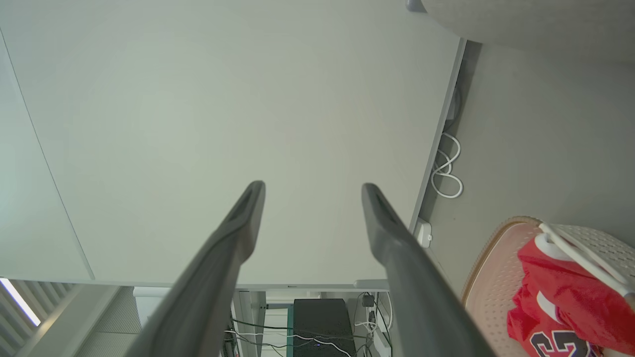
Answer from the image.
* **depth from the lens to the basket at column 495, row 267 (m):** 0.44
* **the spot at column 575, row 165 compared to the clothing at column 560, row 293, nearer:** clothing at column 560, row 293
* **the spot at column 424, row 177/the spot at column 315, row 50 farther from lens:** spot at column 424, row 177
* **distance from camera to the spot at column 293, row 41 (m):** 0.60
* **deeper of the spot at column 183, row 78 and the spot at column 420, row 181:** spot at column 420, row 181
